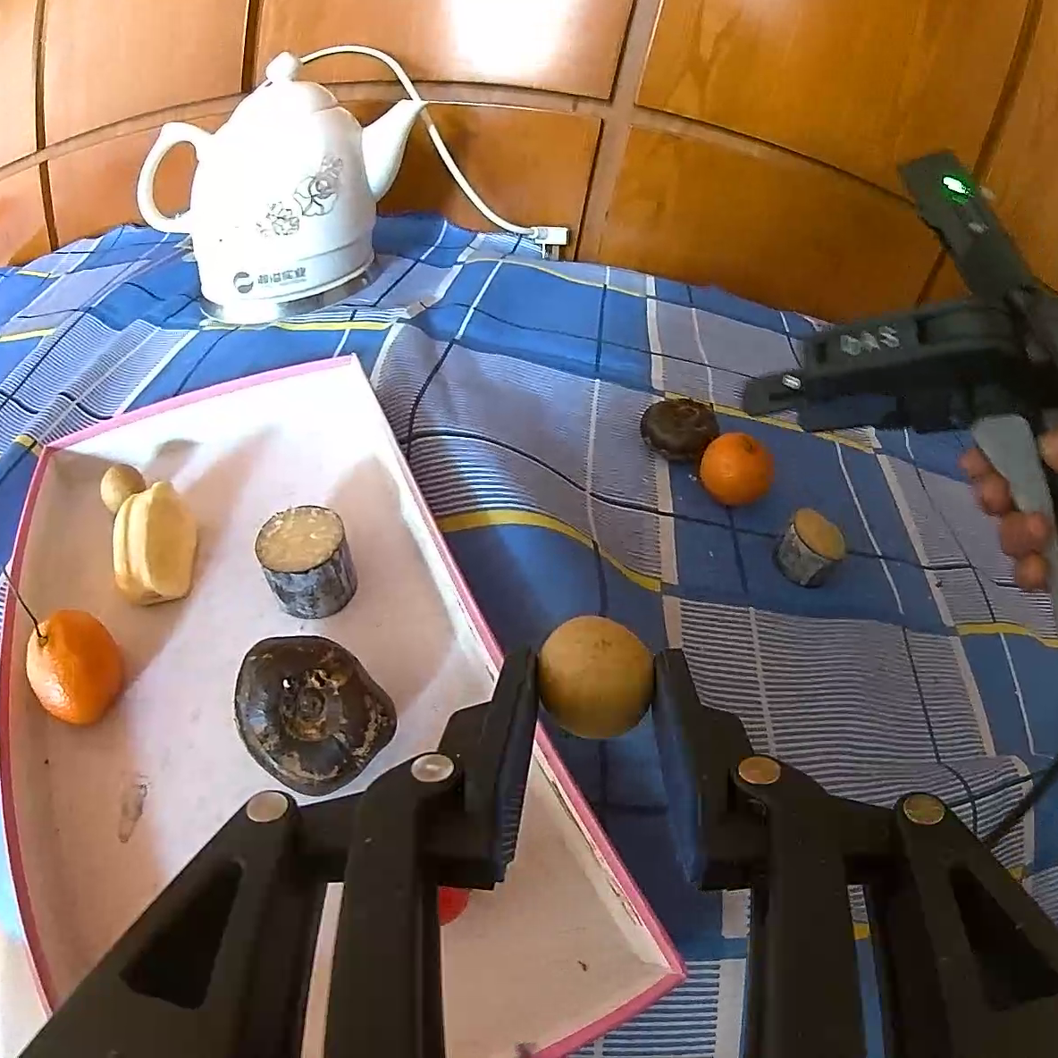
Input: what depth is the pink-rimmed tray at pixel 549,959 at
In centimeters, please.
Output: 12.3 cm
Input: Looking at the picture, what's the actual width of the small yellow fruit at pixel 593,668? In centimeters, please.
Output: 2.4 cm
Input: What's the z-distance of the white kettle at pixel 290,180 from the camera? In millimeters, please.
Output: 270 mm
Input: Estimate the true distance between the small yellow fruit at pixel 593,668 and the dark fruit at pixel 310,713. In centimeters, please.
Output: 8.9 cm
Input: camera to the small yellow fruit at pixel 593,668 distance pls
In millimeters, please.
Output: 108 mm
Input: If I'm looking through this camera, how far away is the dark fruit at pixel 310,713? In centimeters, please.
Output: 13.6 cm
